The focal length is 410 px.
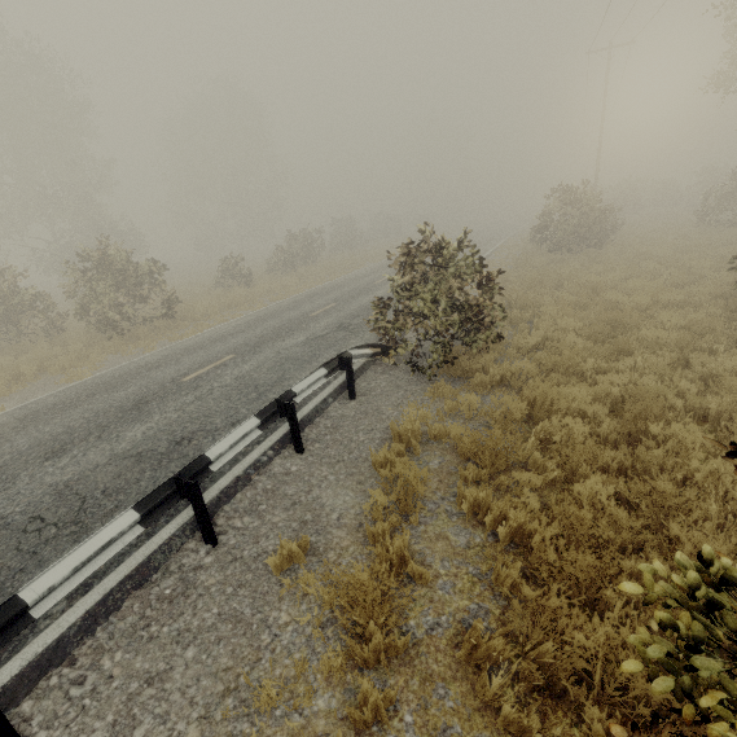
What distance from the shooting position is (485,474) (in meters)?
5.16

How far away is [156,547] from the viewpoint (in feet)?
14.8

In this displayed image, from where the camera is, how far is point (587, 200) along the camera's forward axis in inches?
830

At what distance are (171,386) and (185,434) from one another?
8.79 ft

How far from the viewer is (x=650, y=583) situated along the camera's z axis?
2008mm

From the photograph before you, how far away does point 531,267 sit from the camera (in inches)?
694

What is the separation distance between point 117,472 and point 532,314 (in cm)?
1014

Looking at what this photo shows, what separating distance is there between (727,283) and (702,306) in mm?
2427

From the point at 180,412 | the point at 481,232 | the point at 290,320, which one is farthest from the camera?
the point at 481,232

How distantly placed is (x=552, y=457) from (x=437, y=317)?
3.30 m

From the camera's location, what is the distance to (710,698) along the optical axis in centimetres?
161

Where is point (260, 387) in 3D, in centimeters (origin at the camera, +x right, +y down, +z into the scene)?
(-221, 41, 852)

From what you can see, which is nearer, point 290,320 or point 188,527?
point 188,527

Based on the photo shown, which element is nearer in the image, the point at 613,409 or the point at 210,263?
the point at 613,409

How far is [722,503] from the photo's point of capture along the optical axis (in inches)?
168

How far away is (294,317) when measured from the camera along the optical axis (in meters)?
14.4

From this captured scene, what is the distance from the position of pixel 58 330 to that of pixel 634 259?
76.7ft

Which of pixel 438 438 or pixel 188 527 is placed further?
pixel 438 438

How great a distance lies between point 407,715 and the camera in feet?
9.21

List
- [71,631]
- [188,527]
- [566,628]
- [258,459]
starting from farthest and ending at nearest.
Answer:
[258,459], [188,527], [71,631], [566,628]

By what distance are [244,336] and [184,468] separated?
8644mm

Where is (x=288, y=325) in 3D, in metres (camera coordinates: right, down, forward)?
(-2.57, -1.34, 13.35)
